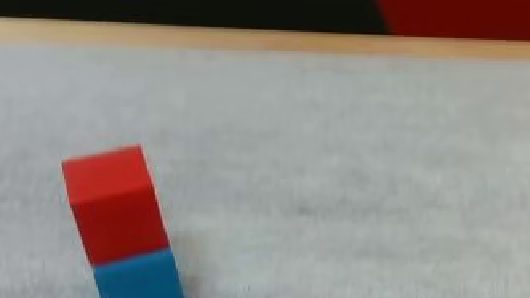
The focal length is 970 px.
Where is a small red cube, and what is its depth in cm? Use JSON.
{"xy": [112, 196], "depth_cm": 45.9}
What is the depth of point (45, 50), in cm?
74.7
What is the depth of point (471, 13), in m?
1.036
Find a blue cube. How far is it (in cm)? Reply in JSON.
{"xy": [140, 287], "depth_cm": 49.0}
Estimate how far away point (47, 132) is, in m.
0.656
